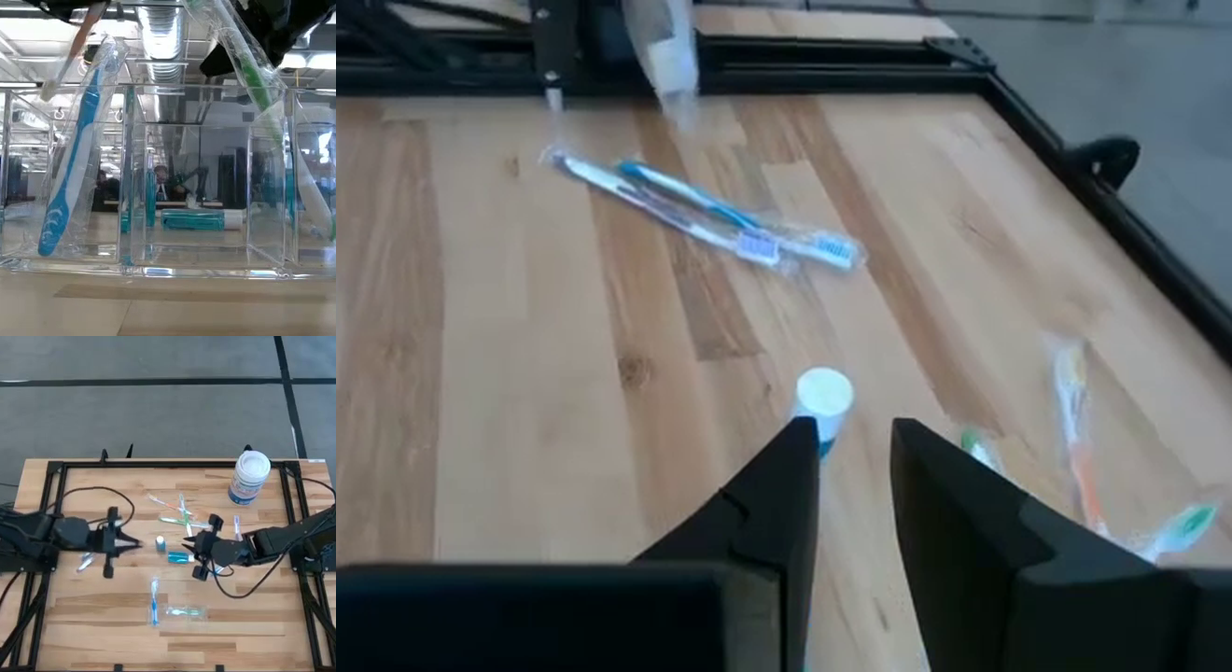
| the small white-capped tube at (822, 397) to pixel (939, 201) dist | 31 centimetres |
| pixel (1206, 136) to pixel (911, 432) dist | 331 centimetres |
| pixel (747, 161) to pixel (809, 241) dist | 10 centimetres |
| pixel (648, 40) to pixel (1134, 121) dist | 286 centimetres |
